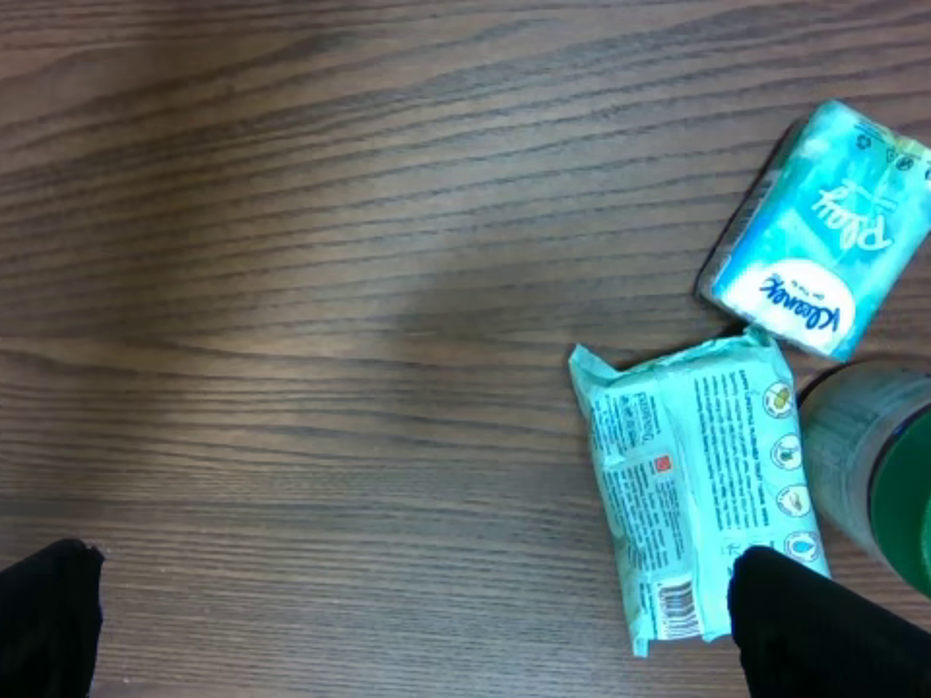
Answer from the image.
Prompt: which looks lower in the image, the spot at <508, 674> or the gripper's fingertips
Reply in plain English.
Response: The spot at <508, 674> is lower in the image.

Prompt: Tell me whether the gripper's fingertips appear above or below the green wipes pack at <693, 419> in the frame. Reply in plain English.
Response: In the frame, the gripper's fingertips are below the green wipes pack at <693, 419>.

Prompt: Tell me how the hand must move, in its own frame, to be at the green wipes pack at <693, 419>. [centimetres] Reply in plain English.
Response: Measured from the fingertips in the end effector's frame, the green wipes pack at <693, 419> lies 9.1 cm to the right, 4.4 cm down and 11.8 cm forward.

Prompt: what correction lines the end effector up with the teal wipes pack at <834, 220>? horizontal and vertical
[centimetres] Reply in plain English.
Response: 13.4 cm to the right and 2.3 cm up should do it.

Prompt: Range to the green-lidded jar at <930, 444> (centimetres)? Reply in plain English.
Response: 16.9 cm.

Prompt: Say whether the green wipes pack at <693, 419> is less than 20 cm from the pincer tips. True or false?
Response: True.

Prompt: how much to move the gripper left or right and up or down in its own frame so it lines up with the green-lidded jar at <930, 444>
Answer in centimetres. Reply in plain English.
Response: The sideways and vertical offset from the gripper's axis to the green-lidded jar at <930, 444> is 13.5 cm to the right and 2.3 cm down.

